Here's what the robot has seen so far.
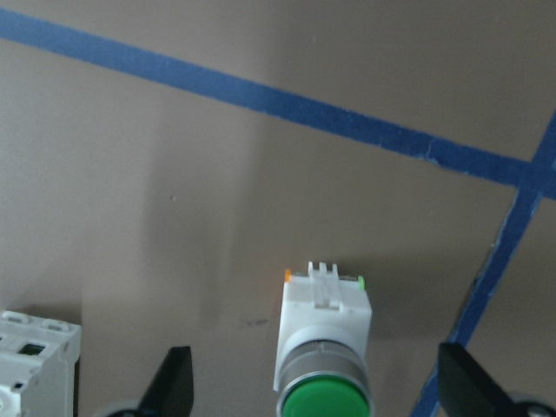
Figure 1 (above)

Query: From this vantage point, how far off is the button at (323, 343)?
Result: Approximately 4.8 inches.
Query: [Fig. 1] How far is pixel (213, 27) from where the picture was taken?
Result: Estimated at 5.5 inches.
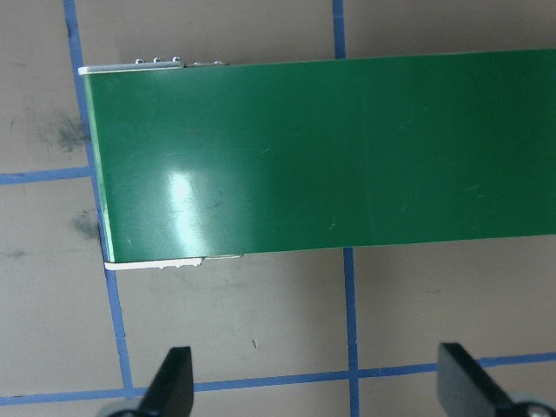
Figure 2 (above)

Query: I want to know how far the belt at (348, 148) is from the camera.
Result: Estimated at 12.6 inches.
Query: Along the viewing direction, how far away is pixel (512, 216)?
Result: I'd estimate 13.0 inches.
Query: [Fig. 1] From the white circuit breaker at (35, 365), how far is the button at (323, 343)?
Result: ~4.3 inches
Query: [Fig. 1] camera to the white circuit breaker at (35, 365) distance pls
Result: Maybe 5.8 inches.
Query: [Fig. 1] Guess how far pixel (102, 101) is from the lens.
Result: Looks like 5.8 inches.
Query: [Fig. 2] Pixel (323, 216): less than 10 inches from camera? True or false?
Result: false
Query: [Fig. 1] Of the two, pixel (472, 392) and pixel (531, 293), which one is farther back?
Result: It's pixel (531, 293).
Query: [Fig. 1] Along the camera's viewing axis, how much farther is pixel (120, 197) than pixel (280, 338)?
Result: I'd say 1.0 inches.
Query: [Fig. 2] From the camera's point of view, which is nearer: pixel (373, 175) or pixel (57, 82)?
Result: Pixel (373, 175), by the look of it.
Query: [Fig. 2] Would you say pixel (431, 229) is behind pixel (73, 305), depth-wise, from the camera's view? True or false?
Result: false
